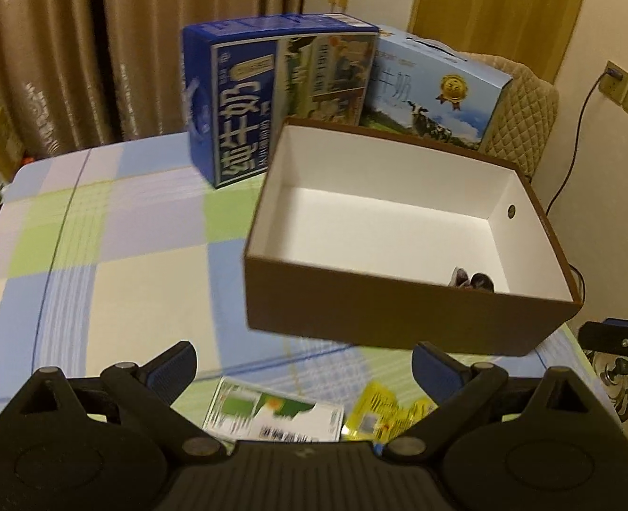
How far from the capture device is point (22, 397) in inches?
2.42

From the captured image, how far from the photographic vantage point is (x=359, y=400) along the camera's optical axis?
310mm

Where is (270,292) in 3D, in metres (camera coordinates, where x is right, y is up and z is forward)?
(-0.038, -0.032, 0.302)

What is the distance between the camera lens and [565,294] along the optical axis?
31.5 centimetres

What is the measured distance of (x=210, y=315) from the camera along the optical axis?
14.37 inches

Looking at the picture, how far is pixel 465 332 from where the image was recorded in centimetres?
32.8

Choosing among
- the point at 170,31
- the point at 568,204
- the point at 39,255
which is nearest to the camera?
the point at 39,255

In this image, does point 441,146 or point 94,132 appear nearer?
point 441,146

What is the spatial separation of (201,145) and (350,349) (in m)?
0.339

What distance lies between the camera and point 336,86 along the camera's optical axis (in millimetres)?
495

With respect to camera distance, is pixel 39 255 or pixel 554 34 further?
pixel 554 34

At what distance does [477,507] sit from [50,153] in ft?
6.136

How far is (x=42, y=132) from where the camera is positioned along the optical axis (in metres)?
1.203

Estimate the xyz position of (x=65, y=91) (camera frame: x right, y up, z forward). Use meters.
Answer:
(-1.019, 0.684, 1.070)

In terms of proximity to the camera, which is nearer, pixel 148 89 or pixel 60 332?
pixel 60 332

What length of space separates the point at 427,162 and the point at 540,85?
55.2cm

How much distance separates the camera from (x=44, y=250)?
0.380 metres

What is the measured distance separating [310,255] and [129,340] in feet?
0.781

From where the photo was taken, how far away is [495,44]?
61.4 centimetres

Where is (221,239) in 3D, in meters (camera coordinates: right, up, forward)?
(-0.117, 0.021, 0.437)

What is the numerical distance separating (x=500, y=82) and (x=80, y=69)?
1450 mm

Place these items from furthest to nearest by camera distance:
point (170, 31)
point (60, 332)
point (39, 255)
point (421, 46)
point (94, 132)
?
point (94, 132), point (170, 31), point (421, 46), point (39, 255), point (60, 332)

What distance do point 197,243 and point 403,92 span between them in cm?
41.0
